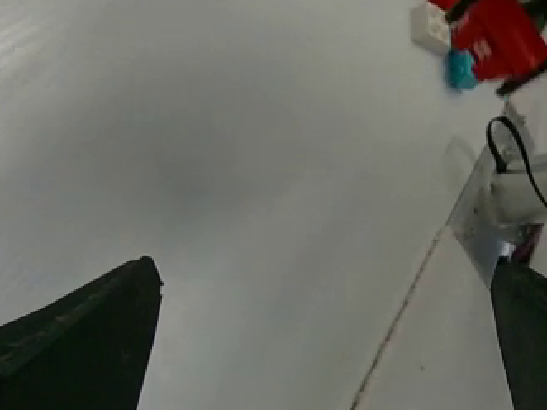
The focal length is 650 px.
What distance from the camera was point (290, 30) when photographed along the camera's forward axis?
1.512 feet

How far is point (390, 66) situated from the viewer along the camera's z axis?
54.0cm

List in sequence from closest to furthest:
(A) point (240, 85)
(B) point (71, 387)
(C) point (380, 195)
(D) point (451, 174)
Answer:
(B) point (71, 387)
(A) point (240, 85)
(C) point (380, 195)
(D) point (451, 174)

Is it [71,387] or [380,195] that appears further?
[380,195]

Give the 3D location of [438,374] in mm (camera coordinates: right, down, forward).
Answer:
(133, 137, 512)

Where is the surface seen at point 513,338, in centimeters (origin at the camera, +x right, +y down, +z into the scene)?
(4.9, 2.7, 12.8)

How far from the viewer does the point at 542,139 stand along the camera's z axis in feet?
2.339

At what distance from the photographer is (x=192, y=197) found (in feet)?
1.260

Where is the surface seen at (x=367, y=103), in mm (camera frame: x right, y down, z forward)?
(76, -81, 511)

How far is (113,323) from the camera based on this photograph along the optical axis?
0.126 m

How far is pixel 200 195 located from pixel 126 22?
0.347 ft

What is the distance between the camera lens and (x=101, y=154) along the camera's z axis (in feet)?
1.147

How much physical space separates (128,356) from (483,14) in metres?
0.181

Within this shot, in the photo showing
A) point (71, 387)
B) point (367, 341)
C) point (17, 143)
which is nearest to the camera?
point (71, 387)

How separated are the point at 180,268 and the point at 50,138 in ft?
0.321

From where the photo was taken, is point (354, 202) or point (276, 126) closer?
point (276, 126)

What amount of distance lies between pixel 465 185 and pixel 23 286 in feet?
1.340

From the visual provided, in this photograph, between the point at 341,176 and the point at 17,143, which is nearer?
the point at 17,143

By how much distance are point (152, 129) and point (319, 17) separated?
18.2 centimetres

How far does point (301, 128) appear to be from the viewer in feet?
1.493

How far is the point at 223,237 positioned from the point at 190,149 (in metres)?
0.055

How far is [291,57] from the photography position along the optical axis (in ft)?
1.503

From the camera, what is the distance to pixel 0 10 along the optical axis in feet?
1.070
